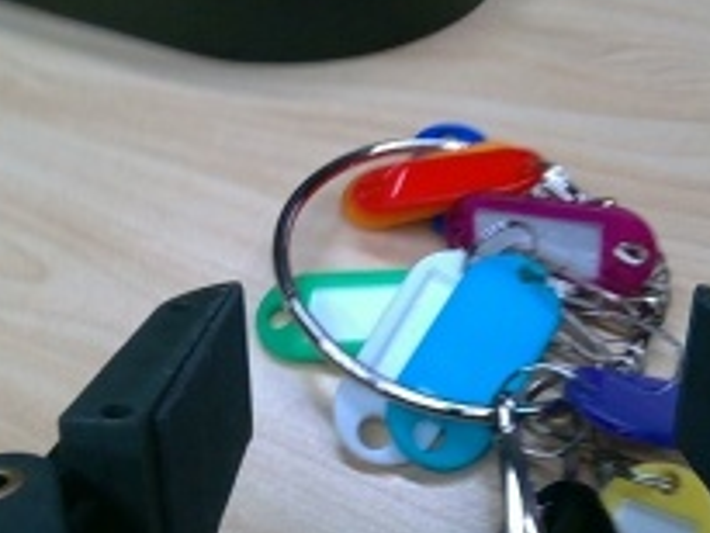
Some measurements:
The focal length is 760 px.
(1) Now determine: pixel (649, 250) or pixel (406, 216), which is farther from the camera?
Solution: pixel (406, 216)
(2) Quick check: how far is pixel (406, 216) from pixel (431, 50), in centimetres? Number only.
Solution: 8.8
(3) What is the distance between the camera and pixel (490, 313), in centimetres? Number only.
Solution: 14.9
